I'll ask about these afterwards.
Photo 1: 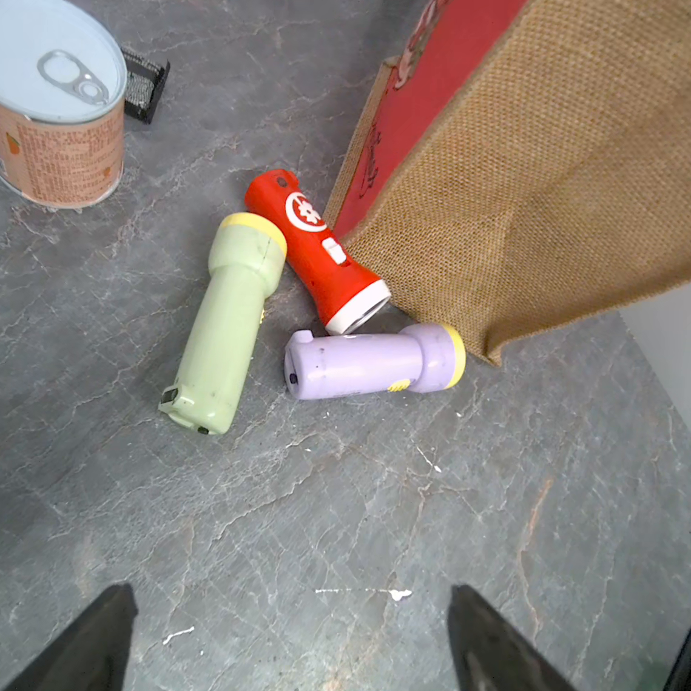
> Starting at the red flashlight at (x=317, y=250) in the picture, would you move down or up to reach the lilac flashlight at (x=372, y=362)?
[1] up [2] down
2
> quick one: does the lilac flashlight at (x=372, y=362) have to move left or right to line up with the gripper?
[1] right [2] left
2
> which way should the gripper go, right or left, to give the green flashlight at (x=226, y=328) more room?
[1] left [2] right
2
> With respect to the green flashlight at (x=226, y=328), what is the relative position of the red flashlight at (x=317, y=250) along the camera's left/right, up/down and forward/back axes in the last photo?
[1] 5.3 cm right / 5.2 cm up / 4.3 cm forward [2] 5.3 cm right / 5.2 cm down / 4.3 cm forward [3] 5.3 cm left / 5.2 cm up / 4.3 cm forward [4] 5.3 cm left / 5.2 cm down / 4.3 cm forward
1
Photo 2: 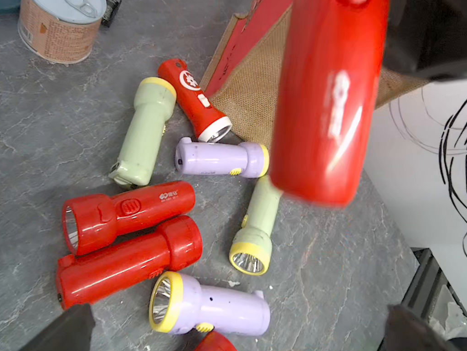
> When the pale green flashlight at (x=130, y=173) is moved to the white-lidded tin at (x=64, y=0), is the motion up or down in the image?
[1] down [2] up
2
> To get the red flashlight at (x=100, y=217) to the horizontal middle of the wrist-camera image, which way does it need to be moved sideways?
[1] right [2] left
1
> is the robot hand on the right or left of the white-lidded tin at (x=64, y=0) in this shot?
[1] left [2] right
2
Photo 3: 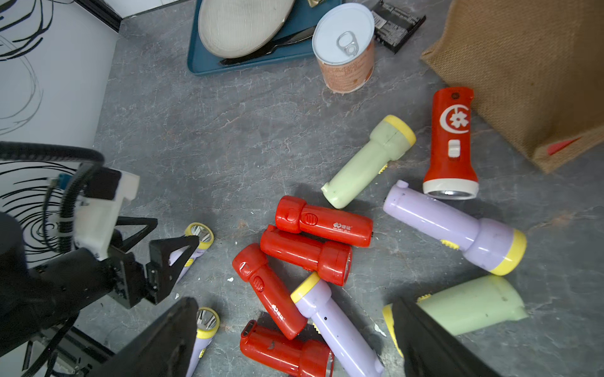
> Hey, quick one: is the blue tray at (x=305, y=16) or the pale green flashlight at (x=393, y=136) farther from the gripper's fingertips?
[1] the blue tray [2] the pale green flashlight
1
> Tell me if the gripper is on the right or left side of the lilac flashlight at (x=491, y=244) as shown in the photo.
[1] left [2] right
1
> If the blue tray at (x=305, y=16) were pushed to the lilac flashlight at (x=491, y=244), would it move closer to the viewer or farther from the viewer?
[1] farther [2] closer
2
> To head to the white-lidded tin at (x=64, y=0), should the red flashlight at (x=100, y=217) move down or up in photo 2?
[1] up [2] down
1
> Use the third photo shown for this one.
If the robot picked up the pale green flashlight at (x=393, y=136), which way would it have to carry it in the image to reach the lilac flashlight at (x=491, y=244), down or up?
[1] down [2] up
1
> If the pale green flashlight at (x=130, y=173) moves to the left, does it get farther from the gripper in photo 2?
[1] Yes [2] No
1
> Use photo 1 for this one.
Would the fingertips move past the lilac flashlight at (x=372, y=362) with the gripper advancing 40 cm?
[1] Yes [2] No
1
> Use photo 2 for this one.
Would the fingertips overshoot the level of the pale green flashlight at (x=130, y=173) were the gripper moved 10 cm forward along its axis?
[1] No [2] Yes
1
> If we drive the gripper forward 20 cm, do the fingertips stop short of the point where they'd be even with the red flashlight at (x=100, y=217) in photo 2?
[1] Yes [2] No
2
